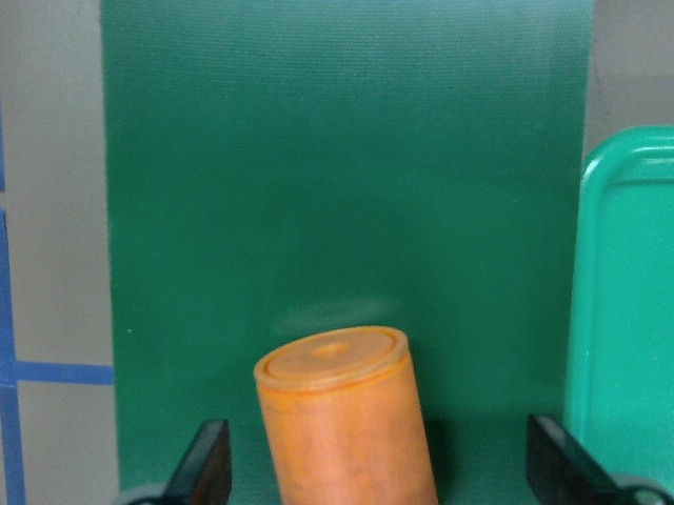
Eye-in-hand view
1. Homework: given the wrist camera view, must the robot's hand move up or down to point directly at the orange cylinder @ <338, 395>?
Should be up.
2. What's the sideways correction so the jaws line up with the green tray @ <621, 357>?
Just about 0.121m right.
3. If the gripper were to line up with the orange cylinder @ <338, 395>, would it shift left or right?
Left, no doubt.
